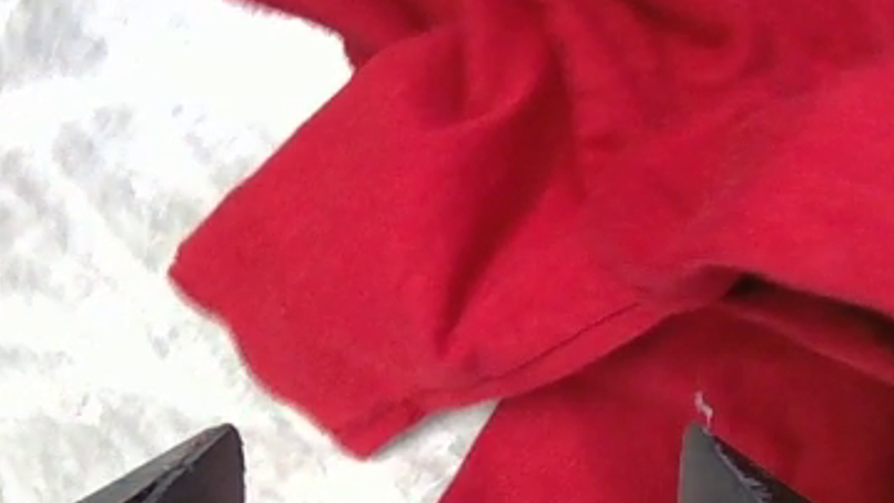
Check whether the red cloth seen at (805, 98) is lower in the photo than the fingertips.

No.

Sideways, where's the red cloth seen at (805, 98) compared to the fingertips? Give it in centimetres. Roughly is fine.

Right by 6 cm.

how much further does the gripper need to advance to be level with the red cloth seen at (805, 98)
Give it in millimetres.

Roughly 49 mm.

